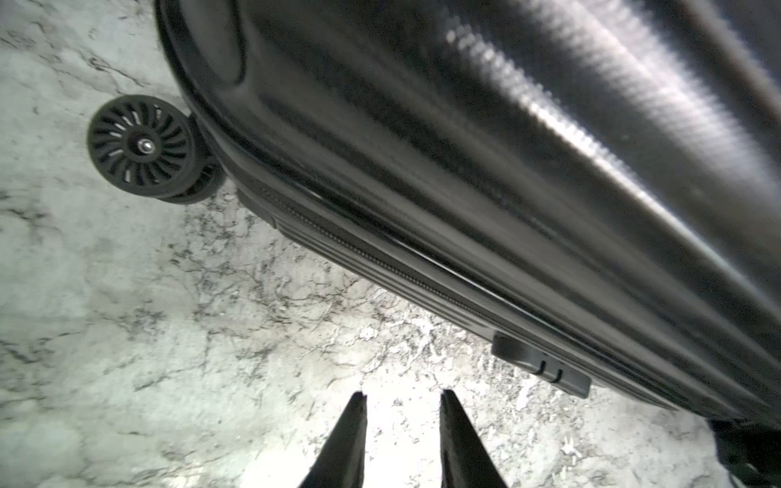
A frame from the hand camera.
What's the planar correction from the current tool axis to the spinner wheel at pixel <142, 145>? Left 0.139 metres, then up 0.068 metres.
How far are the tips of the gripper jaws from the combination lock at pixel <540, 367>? 0.116 metres.
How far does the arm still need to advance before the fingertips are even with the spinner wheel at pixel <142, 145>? 0.094 metres.
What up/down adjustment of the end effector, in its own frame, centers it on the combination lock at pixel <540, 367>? Down 0.050 metres.
